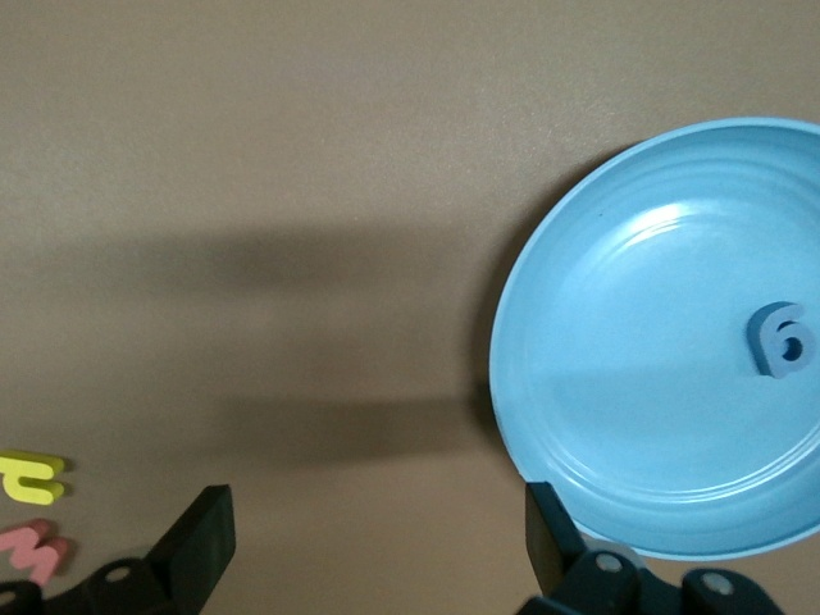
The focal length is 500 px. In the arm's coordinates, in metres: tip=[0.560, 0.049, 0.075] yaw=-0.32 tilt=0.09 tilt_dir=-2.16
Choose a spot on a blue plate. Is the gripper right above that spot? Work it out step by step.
Blue plate: pixel (638, 400)
Where the gripper would land: (392, 398)
Gap right in the picture ≈ 0.118 m
Gap up in the picture ≈ 0.000 m
Picture right, in the arm's axes = (cos(yaw), sin(yaw)) = (cos(-0.32), sin(-0.32)) = (0.949, -0.315)
Picture up, in the arm's axes = (-sin(yaw), cos(yaw)) = (0.315, 0.949)
Move = gap right × picture right + gap up × picture up = 0.118 × (0.949, -0.315) + 0.000 × (0.315, 0.949) = (0.112, -0.037) m
New position = tip + move = (0.560, 0.049) + (0.112, -0.037) = (0.672, 0.012) m
Distance to move = √(0.112² + (-0.037)²) = 0.118 m
Lined up (within 0.02 m)? 0.118 ≥ 0.02, so no
